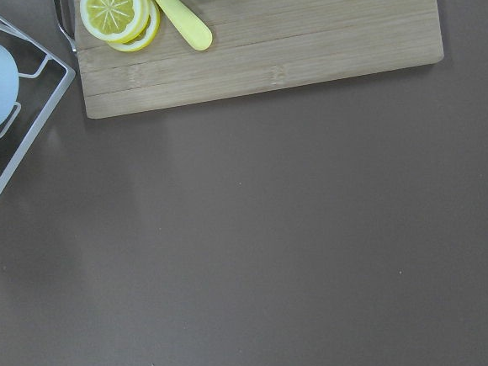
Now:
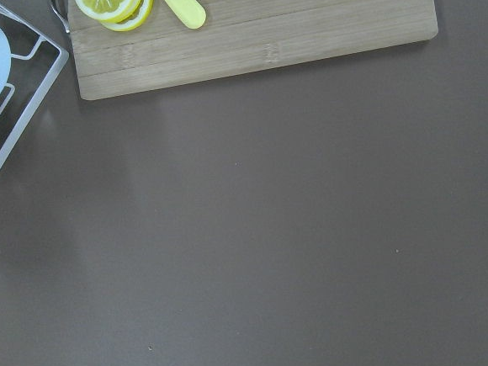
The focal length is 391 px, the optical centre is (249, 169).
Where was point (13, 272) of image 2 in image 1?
[18, 287]
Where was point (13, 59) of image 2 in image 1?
[20, 78]
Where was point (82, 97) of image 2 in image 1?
[88, 115]
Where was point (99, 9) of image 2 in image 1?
[106, 30]
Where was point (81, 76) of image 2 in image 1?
[87, 95]
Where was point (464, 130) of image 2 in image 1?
[468, 154]
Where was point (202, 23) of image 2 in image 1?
[208, 45]
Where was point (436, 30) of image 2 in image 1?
[441, 55]
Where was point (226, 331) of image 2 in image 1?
[229, 349]
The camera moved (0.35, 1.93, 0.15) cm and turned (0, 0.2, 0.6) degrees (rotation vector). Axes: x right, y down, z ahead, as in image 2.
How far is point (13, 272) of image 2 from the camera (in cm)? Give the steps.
In image 1: (18, 287)
Lens distortion: small
Without the rotation = (18, 287) rotated by (0, -0.2, -0.6) degrees = (17, 290)
Disparity in y = 290 - 272 = 18 px
Pixels from centre = 290 - 169 = 121 px
Depth = (focal length * move down - pixels from centre * move ahead) / disparity = (391 * 1.93 - 121 * 0.15) / 18 = (754.63 - 18.15) / 18 = 736.48 / 18 = 40.9 cm
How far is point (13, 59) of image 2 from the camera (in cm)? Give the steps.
In image 1: (20, 78)
Lens distortion: small
Without the rotation = (20, 78) rotated by (0, -0.2, -0.6) degrees = (17, 80)
Disparity in y = 80 - 59 = 21 px
Pixels from centre = 80 - 169 = -89 px
Depth = (focal length * move down - pixels from centre * move ahead) / disparity = (391 * 1.93 - (-89) * 0.15) / 21 = (754.63 - (-13.35)) / 21 = 767.98 / 21 = 36.6 cm
